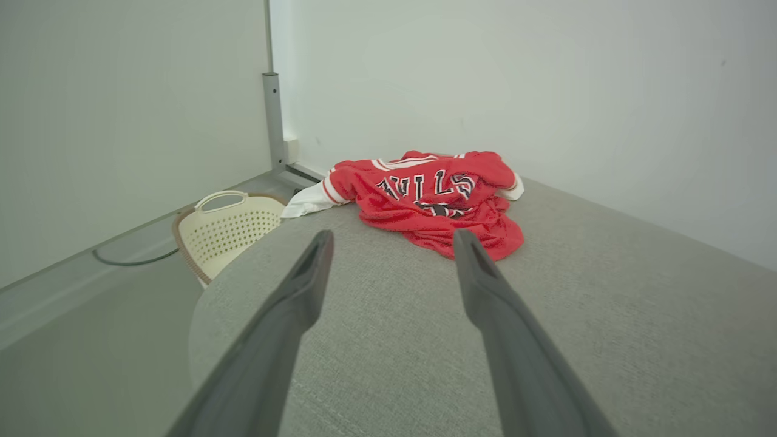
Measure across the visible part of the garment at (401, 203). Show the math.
Physical span ≈ 28.9 cm
Edges: (289, 202), (508, 205)
Span in the image = √((508 − 289)² + (205 − 202)²) = 219 px
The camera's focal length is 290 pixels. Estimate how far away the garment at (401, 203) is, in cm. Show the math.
Distance from the camera = focal length × physical span / span in the image = 290 × 28.9 / 219 = 38.3 cm
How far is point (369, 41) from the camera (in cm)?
74.0
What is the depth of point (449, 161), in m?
0.385
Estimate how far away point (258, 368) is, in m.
0.061
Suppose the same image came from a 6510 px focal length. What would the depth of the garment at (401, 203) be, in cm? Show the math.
Distance from the camera = focal length × physical span / span in the image = 6510 × 28.9 / 219 = 859.1 cm
